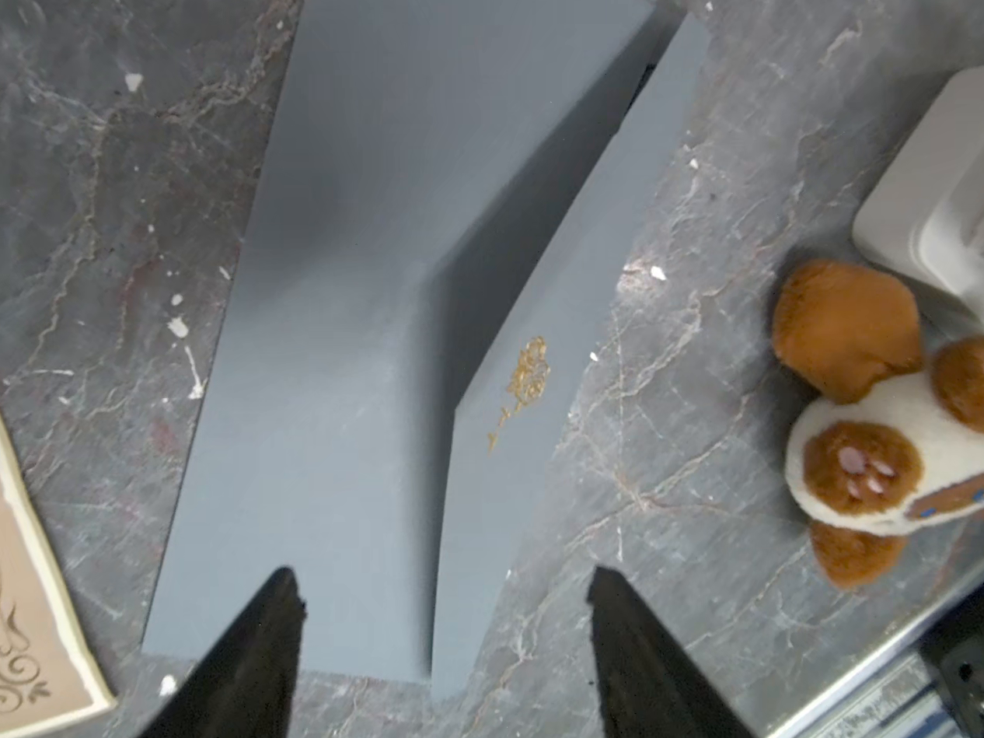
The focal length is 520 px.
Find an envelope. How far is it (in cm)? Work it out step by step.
Pixel: (490, 86)
Opposite edges: (244, 247), (598, 337)
Size in pixels = sqrt((598 - 244)^2 + (337 - 247)^2) = 365 px
Real size: about 10.8 cm
Distance from the camera = focal length * real size / size in pixels = 520 * 10.8 / 365 = 15.4 cm
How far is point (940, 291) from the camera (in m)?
0.170
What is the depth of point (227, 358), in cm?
14.7
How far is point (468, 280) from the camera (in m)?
0.154
